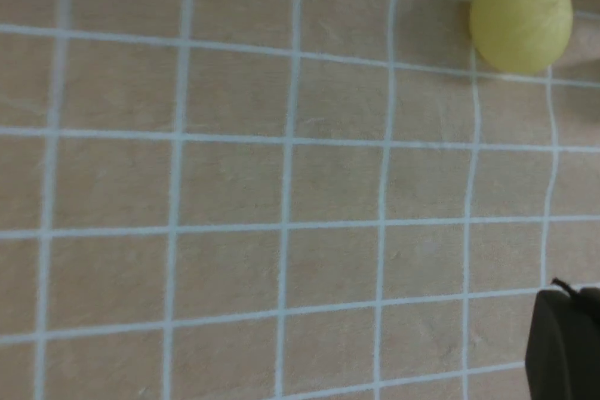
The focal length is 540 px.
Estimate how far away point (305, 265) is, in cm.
25.3
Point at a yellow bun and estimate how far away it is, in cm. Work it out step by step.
Pixel: (522, 15)
Edge pixels: (470, 24), (572, 24)
Size in pixels = 572 - 470 = 102 px
True size ≈ 4.9 cm
Distance = focal length * true size / size in pixels = 540 * 4.9 / 102 = 25.9 cm
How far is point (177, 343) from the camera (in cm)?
23.4
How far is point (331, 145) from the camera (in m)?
0.257
